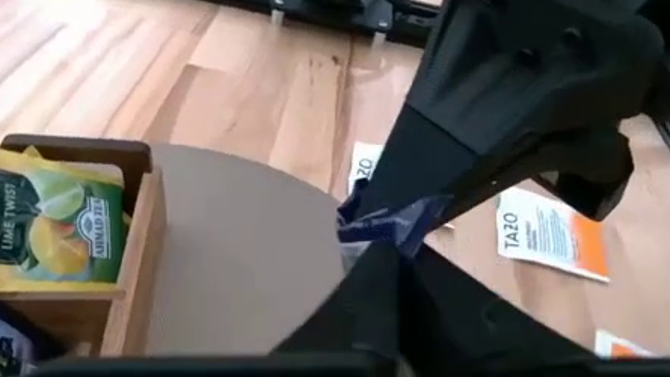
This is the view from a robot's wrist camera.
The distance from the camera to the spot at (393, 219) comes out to 121 mm.
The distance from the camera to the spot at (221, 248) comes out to 299 mm.
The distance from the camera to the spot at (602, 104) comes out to 119 mm.
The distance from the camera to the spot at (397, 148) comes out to 133 mm.
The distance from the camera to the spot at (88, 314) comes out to 218 mm.
